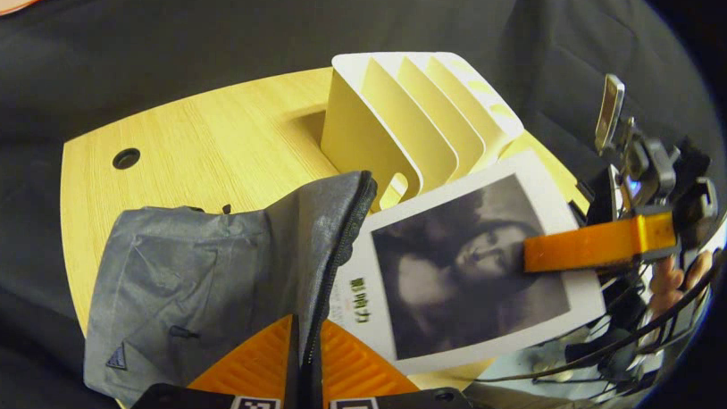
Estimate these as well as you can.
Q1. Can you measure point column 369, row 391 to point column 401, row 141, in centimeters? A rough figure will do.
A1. 43 centimeters

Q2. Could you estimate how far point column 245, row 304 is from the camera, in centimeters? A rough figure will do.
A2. 28 centimeters

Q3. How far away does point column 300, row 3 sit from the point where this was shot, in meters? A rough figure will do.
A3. 0.44 meters

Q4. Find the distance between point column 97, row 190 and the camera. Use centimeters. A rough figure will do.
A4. 32 centimeters

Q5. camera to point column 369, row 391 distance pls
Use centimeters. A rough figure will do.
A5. 8 centimeters

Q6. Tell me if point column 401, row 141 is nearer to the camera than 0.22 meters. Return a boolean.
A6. false

